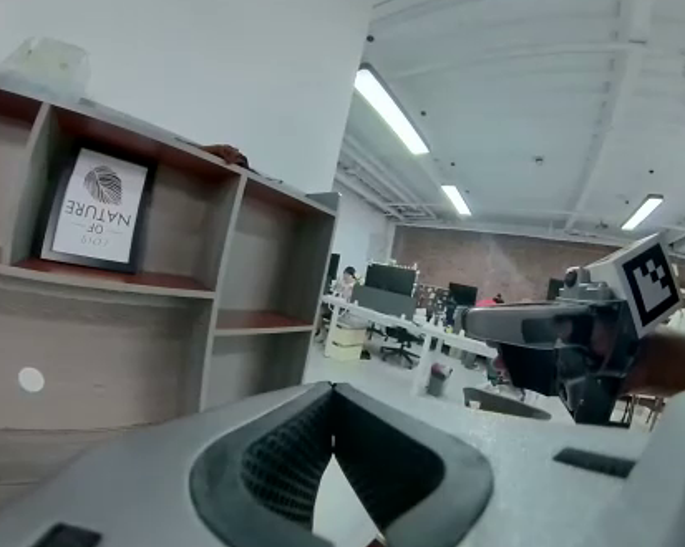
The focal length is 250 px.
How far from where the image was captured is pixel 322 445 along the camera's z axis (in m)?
0.098

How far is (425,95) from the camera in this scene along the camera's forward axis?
6.375ft

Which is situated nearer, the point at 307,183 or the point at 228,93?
the point at 228,93

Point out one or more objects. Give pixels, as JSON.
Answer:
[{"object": "shelf", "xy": [42, 257]}]

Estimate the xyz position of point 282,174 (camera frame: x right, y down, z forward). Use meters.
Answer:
(-0.148, -0.248, 0.588)

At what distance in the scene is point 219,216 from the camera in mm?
407

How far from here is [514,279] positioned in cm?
391.6

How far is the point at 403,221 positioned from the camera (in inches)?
192.40

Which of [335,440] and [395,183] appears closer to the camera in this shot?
[335,440]

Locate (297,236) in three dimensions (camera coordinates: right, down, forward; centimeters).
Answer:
(-11.7, -9.8, 64.1)

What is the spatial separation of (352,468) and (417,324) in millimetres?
2437

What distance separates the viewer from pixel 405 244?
501.2 centimetres

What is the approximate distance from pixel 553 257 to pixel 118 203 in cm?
516.0

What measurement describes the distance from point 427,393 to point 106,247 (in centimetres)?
283.4

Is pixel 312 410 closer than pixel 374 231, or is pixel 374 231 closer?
pixel 312 410

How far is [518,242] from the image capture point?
12.952 ft

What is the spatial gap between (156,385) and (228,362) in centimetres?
17.2

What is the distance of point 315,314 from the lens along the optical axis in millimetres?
580
